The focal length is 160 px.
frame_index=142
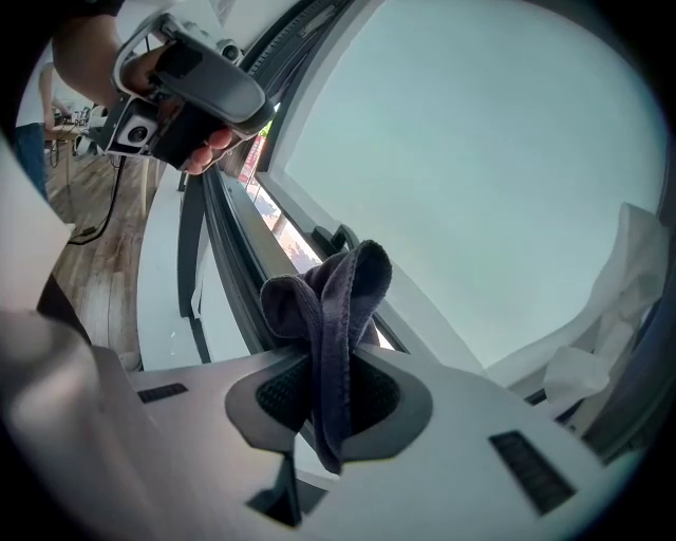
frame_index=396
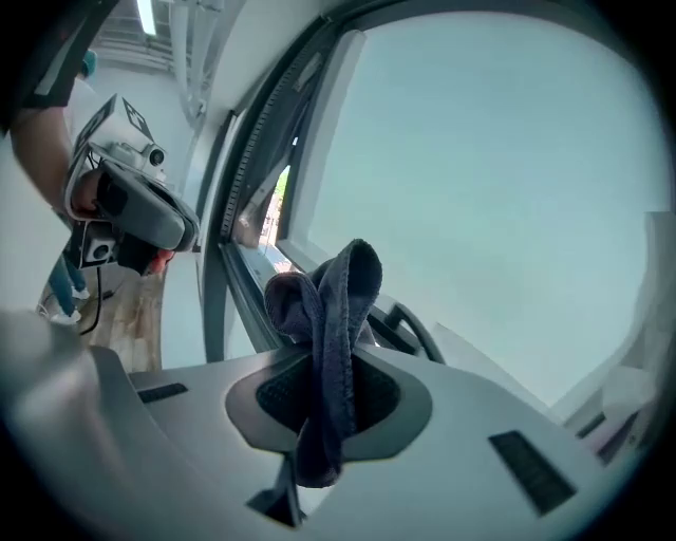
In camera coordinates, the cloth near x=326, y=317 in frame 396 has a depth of 9 centimeters.
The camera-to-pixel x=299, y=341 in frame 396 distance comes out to 10 centimeters.
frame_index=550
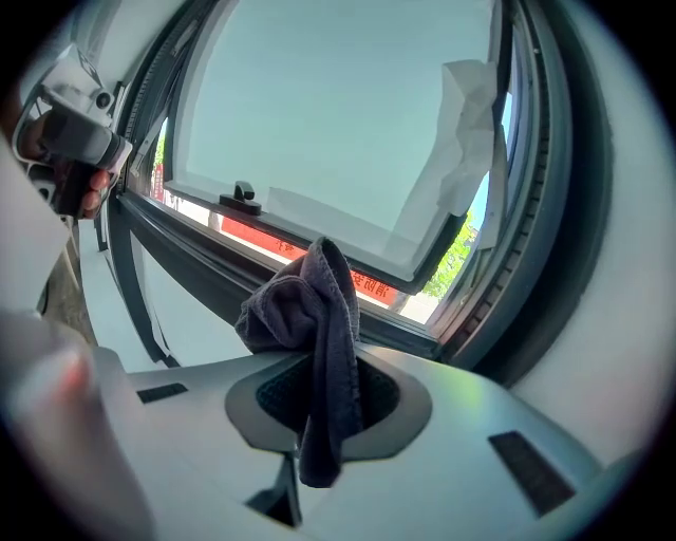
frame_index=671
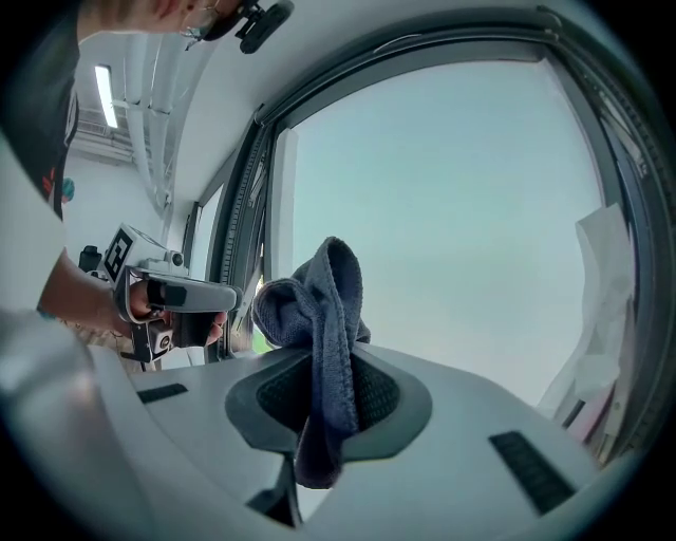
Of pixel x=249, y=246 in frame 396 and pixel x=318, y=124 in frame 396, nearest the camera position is pixel x=318, y=124 in frame 396.
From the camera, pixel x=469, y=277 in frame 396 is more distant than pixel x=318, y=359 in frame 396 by 11 centimeters.
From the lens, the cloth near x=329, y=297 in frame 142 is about 10 centimeters away.
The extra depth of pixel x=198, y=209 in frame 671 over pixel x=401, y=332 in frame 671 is 123 centimeters.
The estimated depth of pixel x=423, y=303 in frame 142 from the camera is 23 centimeters.
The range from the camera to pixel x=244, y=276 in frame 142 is 17 centimeters.
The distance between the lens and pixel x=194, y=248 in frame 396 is 161 centimeters.
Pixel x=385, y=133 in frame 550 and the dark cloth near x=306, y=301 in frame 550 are 28 centimeters apart.
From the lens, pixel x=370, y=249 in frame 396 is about 11 centimeters away.
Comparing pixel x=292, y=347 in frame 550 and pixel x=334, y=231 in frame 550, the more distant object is pixel x=334, y=231 in frame 550.
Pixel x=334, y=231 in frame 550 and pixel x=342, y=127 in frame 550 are 19 centimeters apart.
